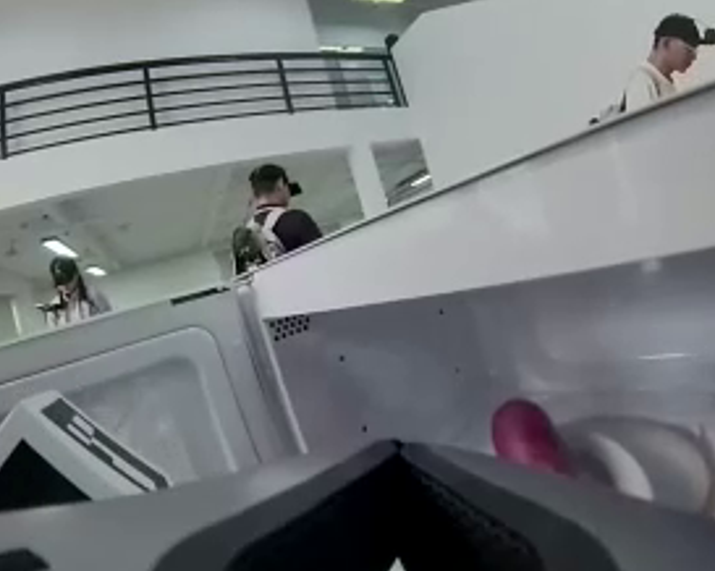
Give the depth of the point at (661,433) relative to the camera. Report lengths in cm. 24.5 centimetres.
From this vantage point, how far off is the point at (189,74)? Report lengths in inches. 149.3 inches.
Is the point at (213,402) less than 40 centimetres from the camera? Yes.
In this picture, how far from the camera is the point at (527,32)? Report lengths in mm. 2949 millimetres.
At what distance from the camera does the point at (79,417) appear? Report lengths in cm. 22.5 centimetres.
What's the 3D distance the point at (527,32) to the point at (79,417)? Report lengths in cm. 397.1 centimetres.
